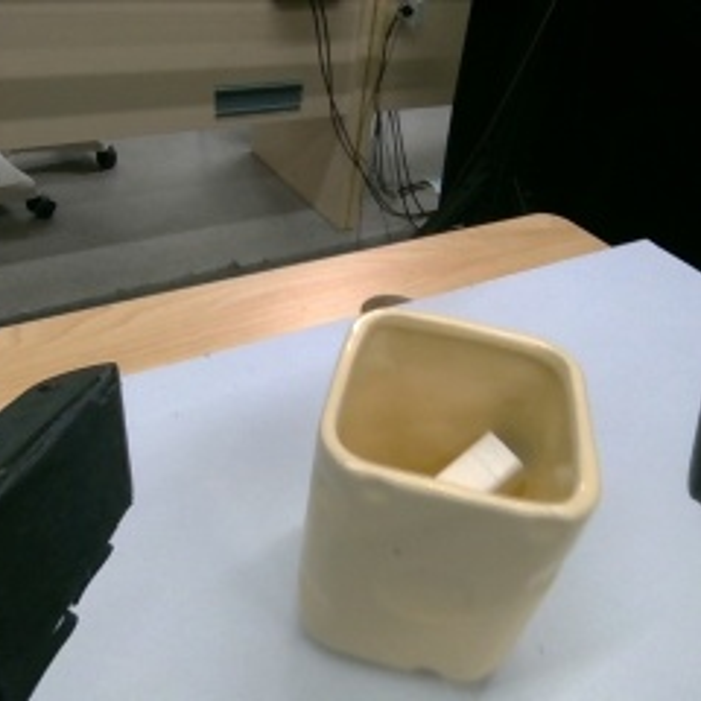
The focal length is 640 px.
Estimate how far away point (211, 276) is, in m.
1.56
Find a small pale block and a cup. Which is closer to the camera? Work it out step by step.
Small pale block: pixel (480, 465), depth ≈ 24.1 cm
Cup: pixel (445, 562), depth ≈ 18.7 cm
Depths: 18.7 < 24.1
Closer to the camera: cup
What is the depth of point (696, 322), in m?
0.46
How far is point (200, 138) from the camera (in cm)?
219.8
